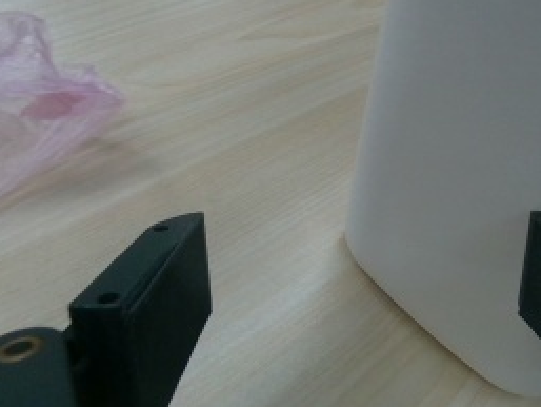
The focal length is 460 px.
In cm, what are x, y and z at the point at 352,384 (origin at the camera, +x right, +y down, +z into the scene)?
(2.9, 6.4, 15.8)

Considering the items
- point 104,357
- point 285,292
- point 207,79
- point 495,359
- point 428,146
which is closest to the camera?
point 104,357

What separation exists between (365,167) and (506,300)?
6.3cm

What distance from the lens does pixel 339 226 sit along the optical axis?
0.198m

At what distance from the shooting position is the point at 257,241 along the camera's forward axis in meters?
0.192

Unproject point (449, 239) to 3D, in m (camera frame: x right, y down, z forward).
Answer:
(0.053, 0.011, 0.129)

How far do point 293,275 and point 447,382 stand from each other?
0.070m

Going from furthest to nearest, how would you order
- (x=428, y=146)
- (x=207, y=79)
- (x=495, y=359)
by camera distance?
(x=207, y=79)
(x=495, y=359)
(x=428, y=146)

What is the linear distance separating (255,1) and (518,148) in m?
0.252

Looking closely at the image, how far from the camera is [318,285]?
0.181m

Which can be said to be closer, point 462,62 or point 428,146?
point 462,62

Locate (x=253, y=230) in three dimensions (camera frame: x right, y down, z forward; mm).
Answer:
(-6, 12, 196)

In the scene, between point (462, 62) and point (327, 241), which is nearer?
point (462, 62)

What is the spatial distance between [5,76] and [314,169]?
0.160 metres

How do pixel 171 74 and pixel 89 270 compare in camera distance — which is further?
pixel 171 74

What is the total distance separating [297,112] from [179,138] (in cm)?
6.1

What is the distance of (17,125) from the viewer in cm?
22.6

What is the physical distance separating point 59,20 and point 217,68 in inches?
3.79

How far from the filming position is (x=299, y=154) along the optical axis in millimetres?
223

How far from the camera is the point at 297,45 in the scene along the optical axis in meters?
0.276

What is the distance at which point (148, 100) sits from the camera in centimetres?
24.0

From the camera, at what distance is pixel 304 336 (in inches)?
6.63

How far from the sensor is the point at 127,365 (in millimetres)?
71
